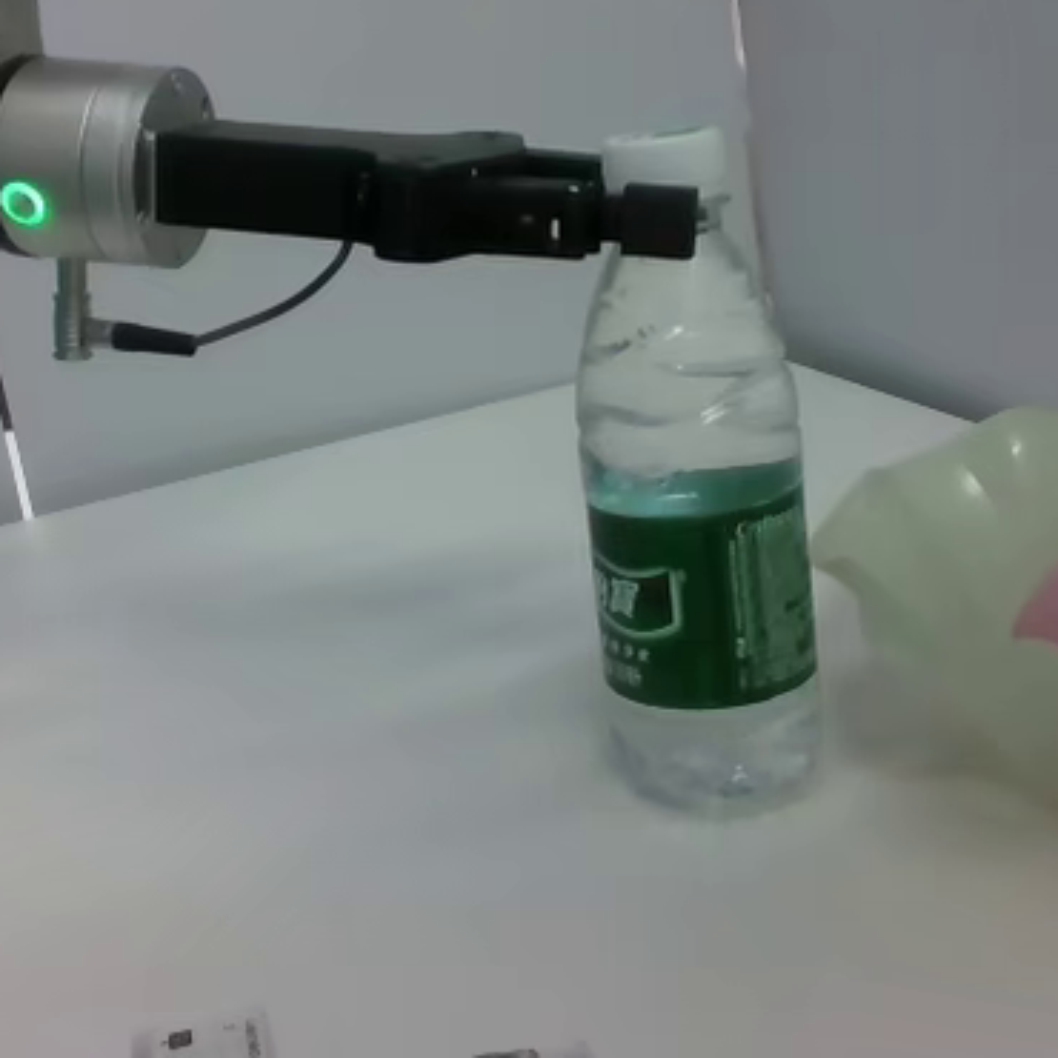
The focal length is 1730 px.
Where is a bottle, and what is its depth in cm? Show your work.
Pixel: (687, 407)
Opposite edges: (662, 136), (724, 808)
Apparent size = √((724 - 662)² + (808 - 136)²) = 675 px
True size ≈ 17.9 cm
Distance from the camera = focal length · true size / apparent size = 1730 · 17.9 / 675 = 45.9 cm
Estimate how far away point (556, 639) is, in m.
0.599
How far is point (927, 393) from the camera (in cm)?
81.5
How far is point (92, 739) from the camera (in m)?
0.571
